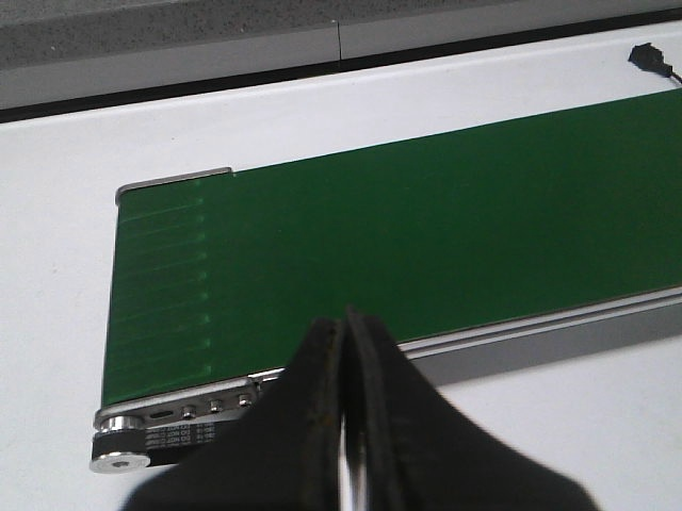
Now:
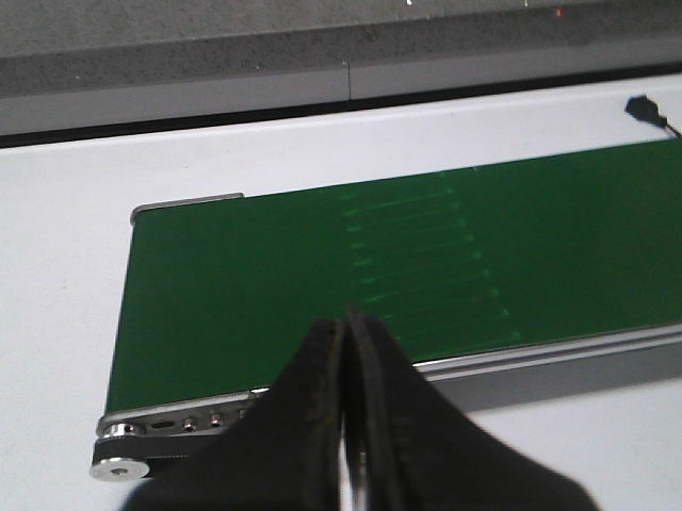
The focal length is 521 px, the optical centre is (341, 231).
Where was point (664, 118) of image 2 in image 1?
[669, 67]
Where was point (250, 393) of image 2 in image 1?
[248, 378]
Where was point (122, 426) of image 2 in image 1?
[119, 419]
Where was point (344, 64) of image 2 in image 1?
[333, 22]
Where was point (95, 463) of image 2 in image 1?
[94, 459]
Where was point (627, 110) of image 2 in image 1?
[630, 59]
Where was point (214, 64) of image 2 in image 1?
[195, 28]
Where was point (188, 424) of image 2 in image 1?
[187, 412]
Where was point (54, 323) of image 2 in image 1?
[47, 308]
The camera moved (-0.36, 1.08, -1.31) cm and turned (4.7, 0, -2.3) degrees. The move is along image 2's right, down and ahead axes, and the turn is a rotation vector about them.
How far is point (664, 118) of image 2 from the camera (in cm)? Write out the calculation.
In image 1: (669, 67)
Lens distortion: small
Corrected for the turn = (669, 67) rotated by (-4.7, 0, 2.3) degrees = (667, 126)
Parallax in y = 126 - 118 = 8 px, too small to triangulate
Depth by eye ≈ 52.3 cm
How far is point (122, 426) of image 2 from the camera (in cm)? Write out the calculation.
In image 1: (119, 419)
Lens distortion: small
Corrected for the turn = (119, 419) rotated by (-4.7, 0, 2.3) degrees = (103, 459)
Parallax in y = 459 - 426 = 33 px
Pixels from centre = 459 - 231 = 228 px
Depth = (focal length × move down - pixels from centre × move ahead) / parallax = (521 × 1.08 - 228 × (-1.31)) / 33 = (562.68 - (-298.68)) / 33 = 861.36 / 33 = 26.1 cm
